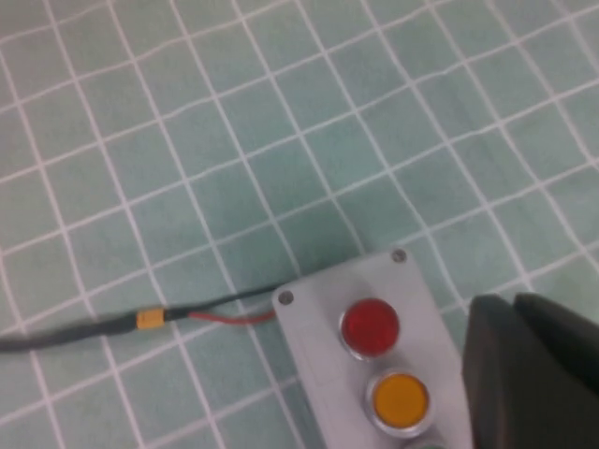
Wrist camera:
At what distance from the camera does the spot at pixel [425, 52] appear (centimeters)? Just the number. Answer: 32.4
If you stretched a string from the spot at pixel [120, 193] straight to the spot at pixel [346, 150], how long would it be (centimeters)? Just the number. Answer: 12.4
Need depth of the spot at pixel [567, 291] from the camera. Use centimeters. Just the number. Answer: 27.9
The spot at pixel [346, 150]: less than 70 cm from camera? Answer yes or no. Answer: yes
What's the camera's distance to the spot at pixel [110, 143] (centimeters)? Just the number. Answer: 31.5
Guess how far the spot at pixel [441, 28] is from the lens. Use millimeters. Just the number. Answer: 329
